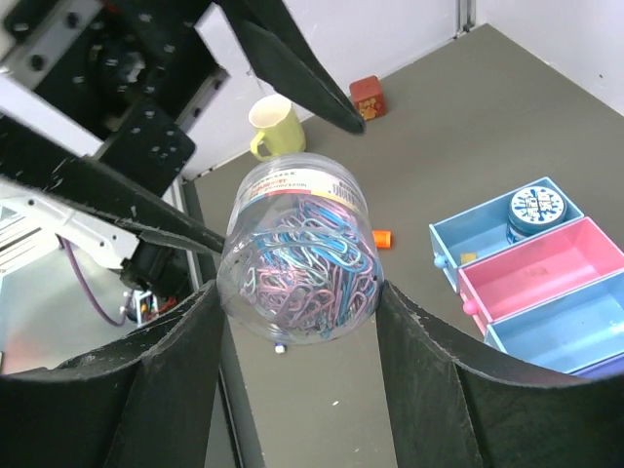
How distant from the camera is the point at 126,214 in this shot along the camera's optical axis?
0.16m

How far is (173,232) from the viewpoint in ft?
0.54

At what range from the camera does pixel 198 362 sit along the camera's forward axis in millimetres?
101

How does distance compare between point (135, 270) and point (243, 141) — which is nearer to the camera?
point (135, 270)

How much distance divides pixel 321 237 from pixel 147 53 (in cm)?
12.2

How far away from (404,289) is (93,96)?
478mm

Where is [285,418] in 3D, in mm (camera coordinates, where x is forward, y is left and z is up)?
(524, 37, -250)

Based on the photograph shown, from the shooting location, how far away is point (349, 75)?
0.85 metres

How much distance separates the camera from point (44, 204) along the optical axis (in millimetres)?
467

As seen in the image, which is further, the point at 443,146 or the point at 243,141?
the point at 243,141

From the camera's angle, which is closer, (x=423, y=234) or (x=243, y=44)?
(x=243, y=44)

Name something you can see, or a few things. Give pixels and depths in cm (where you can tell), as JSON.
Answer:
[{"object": "pale yellow cup", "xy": [276, 124], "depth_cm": 66.2}, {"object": "blue tape roll", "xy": [534, 208], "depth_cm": 48.0}, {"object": "containers", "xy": [546, 278], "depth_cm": 50.1}, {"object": "small red block", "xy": [369, 95], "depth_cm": 70.9}, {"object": "tan eraser", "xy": [470, 258]}]

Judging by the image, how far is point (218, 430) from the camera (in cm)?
54.2

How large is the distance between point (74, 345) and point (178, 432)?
0.76 meters

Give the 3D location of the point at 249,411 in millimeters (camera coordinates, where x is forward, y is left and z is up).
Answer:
(548, 90, -252)

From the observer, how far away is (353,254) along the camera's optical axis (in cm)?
12.5

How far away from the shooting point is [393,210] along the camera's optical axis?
63.3cm

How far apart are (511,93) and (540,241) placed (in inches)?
13.47
